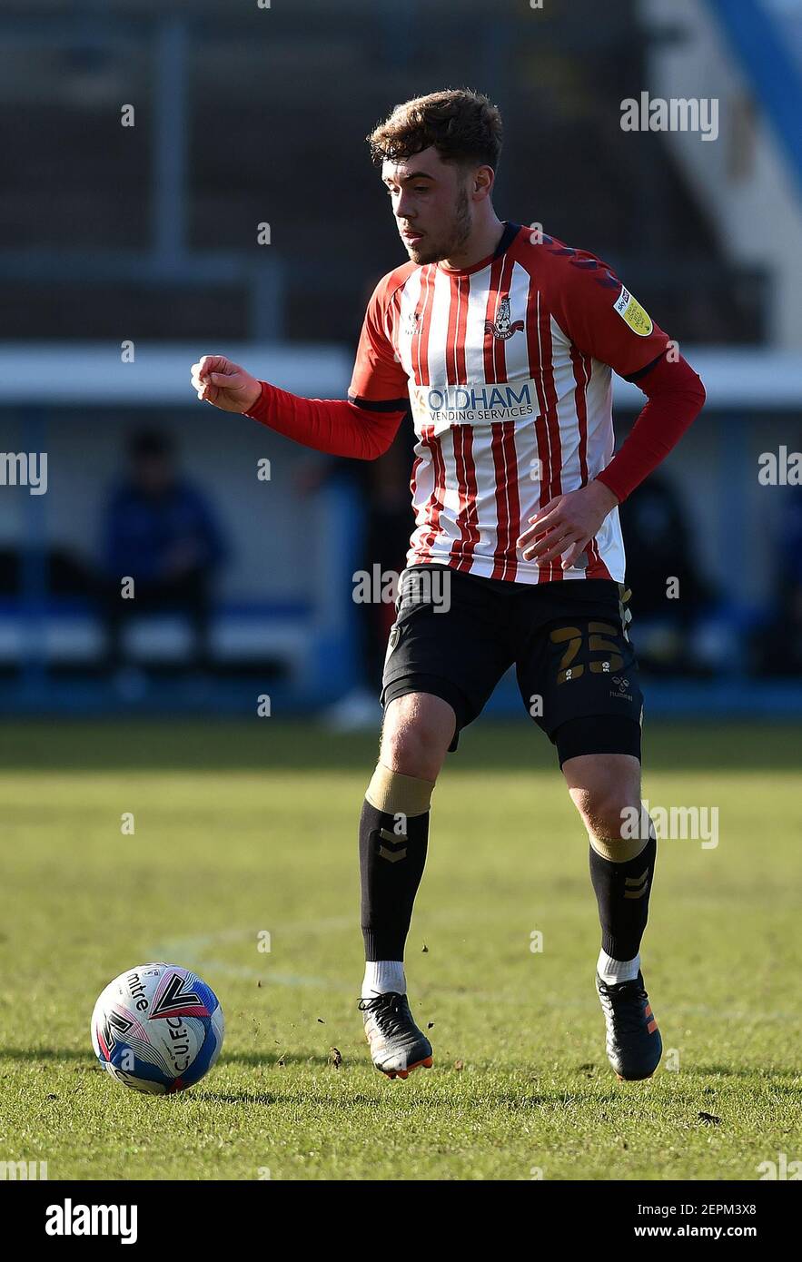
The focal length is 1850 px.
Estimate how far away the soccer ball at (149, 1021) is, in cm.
396.9
